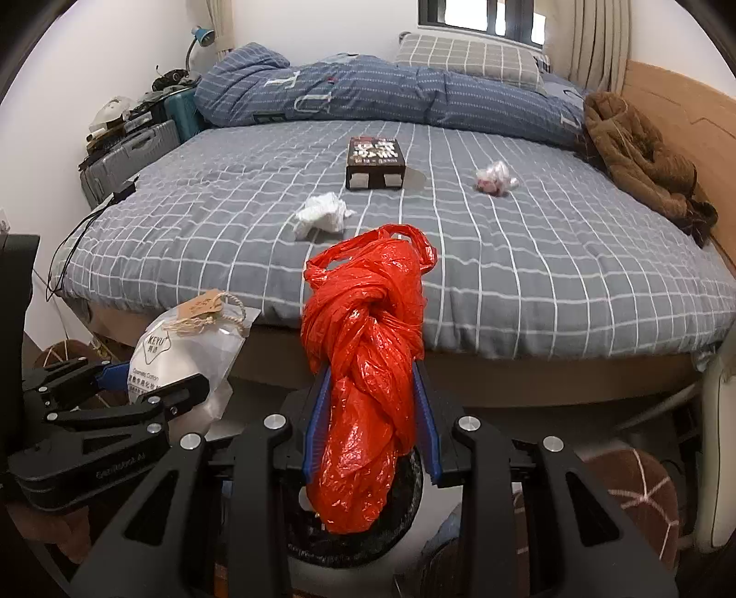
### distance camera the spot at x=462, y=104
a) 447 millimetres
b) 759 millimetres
b

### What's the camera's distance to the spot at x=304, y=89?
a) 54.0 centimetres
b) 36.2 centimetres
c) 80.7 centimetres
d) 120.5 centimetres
c

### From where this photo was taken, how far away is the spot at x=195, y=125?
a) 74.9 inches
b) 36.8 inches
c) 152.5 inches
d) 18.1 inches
b

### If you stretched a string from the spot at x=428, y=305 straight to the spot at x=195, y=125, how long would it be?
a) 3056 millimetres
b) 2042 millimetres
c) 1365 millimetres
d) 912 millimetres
c

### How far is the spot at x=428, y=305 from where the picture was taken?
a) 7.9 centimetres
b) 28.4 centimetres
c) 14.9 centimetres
b

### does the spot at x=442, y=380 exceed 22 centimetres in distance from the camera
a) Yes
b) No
a

